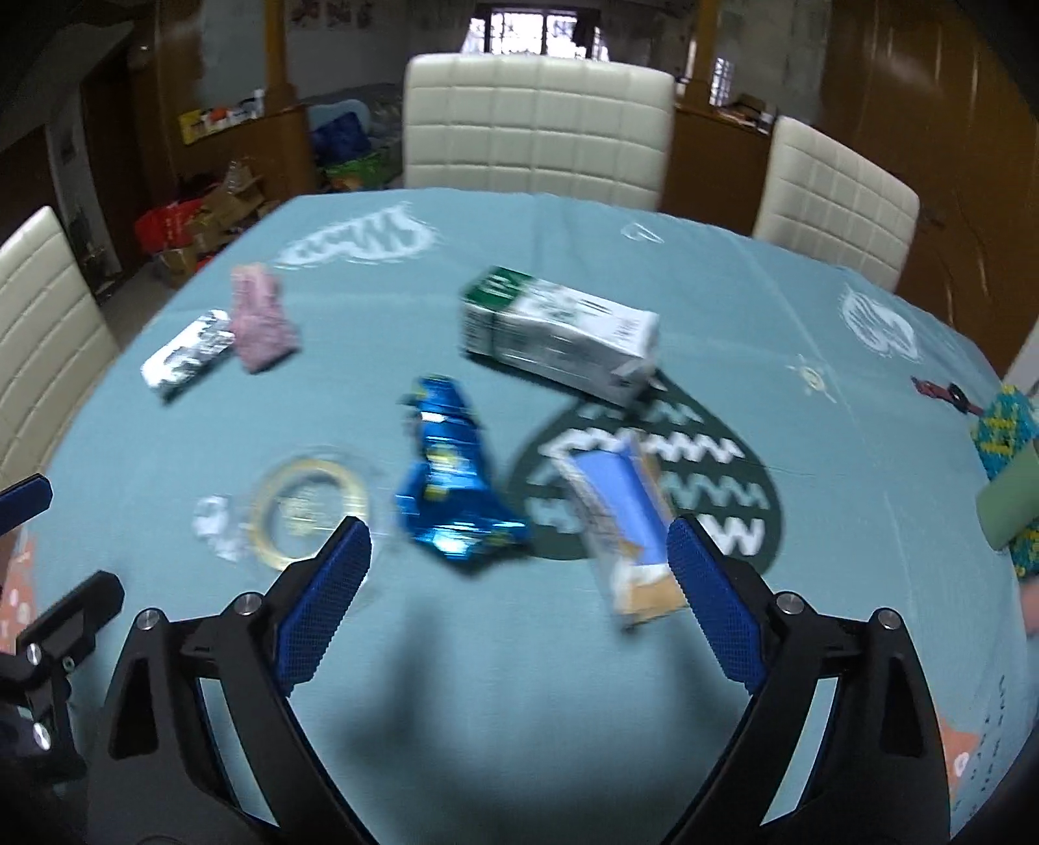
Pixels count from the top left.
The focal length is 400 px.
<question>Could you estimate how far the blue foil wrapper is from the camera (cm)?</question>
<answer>~14.5 cm</answer>
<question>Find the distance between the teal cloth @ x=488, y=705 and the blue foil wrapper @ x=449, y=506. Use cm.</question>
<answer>~7.8 cm</answer>
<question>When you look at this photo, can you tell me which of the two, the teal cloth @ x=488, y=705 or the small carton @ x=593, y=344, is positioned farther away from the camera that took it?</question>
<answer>the small carton</answer>
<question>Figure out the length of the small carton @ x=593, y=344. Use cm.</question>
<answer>~10.4 cm</answer>
